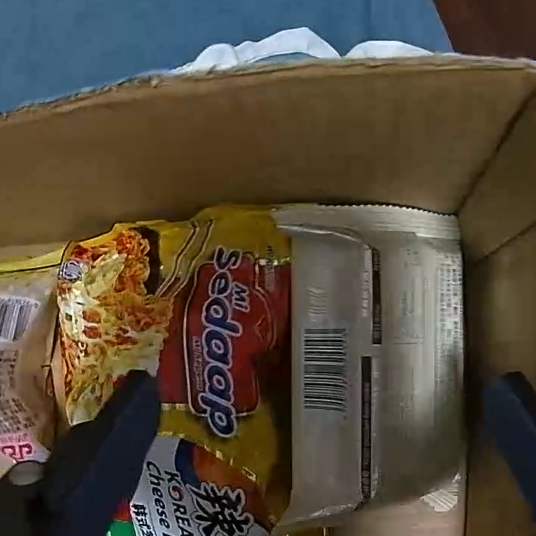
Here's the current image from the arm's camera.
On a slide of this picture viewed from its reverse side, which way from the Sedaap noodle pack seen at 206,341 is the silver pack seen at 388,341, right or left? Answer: Left
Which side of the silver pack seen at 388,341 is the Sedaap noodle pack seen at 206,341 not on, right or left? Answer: Right
